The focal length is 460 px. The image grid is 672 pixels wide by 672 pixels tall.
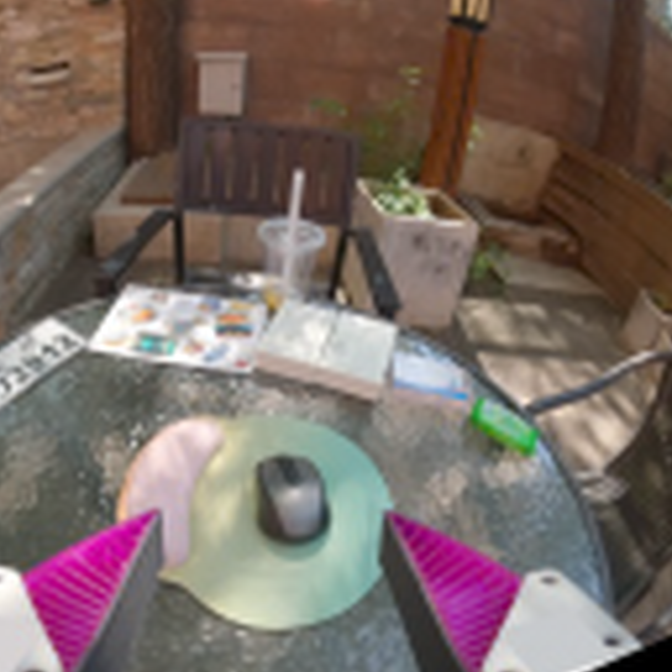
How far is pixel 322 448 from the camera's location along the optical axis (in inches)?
17.86

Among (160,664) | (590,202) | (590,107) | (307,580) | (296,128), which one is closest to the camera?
(160,664)

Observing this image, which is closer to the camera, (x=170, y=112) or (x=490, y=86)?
(x=170, y=112)

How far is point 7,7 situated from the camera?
1875 mm

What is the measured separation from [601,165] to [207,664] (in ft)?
11.64

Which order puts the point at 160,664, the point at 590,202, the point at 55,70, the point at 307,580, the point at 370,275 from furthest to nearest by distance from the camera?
the point at 590,202 → the point at 55,70 → the point at 370,275 → the point at 307,580 → the point at 160,664

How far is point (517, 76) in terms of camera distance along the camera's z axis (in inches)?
116.87

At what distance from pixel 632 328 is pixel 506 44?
7.387ft

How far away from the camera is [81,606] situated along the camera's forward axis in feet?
0.27

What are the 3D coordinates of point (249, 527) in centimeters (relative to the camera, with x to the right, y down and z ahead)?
(-7.0, 16.4, 36.5)

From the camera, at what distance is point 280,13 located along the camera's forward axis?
256.4 cm

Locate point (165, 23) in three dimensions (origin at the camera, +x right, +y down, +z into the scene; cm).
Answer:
(-100.5, -204.0, 229.8)

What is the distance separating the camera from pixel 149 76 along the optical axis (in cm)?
242.1

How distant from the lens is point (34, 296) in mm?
1696

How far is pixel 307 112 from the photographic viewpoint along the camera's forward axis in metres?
3.05

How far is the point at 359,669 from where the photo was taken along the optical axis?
0.923 feet

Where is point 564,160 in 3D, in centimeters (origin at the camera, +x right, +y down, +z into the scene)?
(188.5, -140.0, 316.3)

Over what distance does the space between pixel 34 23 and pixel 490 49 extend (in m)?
3.29

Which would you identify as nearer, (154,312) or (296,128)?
(154,312)

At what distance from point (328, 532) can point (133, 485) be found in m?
0.17

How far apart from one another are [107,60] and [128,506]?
3131mm

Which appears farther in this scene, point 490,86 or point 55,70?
point 490,86

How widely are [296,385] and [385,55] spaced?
3156 mm
